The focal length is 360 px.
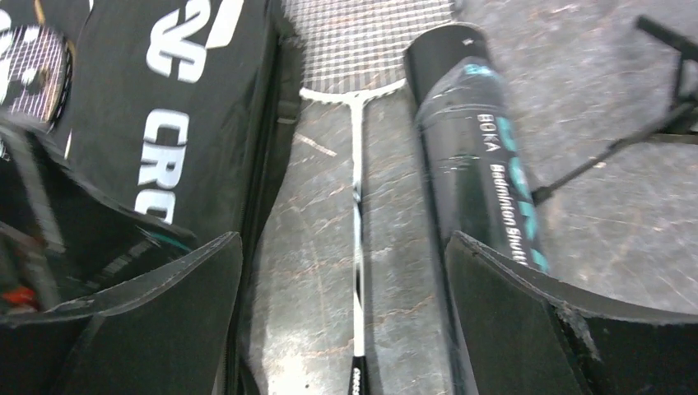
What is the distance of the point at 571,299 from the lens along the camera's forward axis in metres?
0.078

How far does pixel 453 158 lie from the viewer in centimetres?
21.8

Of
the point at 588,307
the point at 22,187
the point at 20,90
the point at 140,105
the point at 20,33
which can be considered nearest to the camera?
the point at 588,307

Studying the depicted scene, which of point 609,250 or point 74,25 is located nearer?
point 609,250

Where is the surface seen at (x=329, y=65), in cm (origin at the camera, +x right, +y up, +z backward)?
(-1.7, 12.7, -33.9)

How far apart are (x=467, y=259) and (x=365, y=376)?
147 millimetres

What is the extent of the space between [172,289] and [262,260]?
0.204 meters

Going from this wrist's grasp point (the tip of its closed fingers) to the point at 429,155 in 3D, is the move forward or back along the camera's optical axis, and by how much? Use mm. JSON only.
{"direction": "forward", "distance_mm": 81}

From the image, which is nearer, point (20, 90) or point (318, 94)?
point (318, 94)

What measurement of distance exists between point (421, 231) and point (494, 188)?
77 millimetres

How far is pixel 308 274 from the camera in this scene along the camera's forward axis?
27.7cm

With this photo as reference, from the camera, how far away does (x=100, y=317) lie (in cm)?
6.5

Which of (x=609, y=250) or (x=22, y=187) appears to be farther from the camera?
(x=609, y=250)

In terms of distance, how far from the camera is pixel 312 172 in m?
0.307

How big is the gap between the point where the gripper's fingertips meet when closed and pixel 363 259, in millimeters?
116

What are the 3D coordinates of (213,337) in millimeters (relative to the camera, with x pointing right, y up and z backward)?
(-44, -45, -116)

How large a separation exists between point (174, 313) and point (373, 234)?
0.198 metres

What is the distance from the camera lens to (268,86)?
32.7 centimetres

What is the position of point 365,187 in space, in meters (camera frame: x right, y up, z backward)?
(0.015, 0.009, -0.292)

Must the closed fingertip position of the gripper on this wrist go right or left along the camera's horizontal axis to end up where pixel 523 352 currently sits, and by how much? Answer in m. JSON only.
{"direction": "right", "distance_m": 0.044}

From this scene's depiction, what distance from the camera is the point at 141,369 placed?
7.6cm

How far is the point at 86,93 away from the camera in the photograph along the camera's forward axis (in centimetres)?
38.6

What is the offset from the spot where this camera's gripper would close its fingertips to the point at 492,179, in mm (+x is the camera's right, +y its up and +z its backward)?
(86, 28, -57)

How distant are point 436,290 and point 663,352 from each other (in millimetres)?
208

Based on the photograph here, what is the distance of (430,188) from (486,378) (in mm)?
137

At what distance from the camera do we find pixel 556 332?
71 millimetres

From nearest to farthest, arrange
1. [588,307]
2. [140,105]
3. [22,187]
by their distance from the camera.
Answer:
[588,307]
[22,187]
[140,105]
